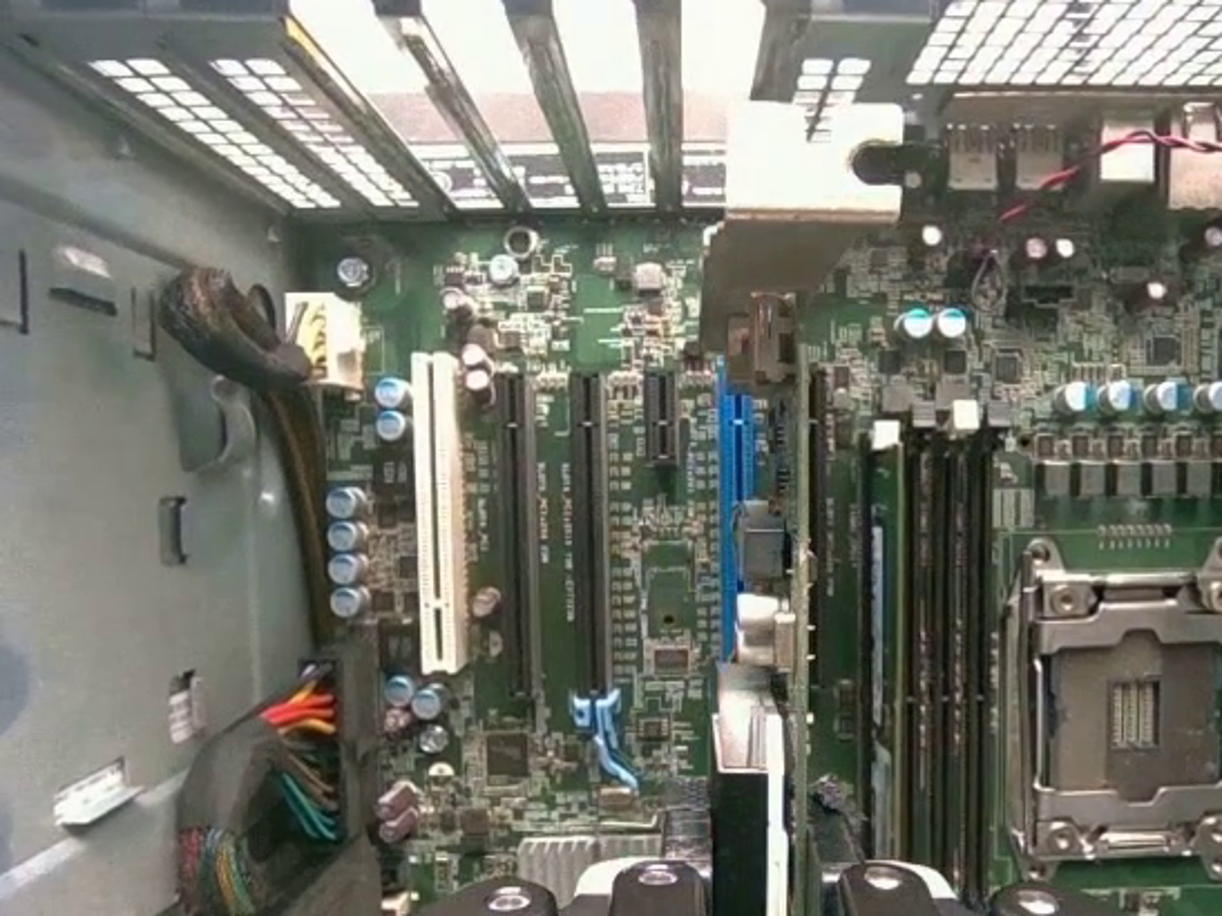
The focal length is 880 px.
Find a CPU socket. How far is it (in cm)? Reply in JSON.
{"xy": [1129, 682], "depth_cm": 25.4}
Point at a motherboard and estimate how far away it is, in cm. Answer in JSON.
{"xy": [1089, 456], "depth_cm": 25.1}
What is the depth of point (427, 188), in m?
0.220
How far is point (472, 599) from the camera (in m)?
0.240
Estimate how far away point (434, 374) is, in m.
0.233
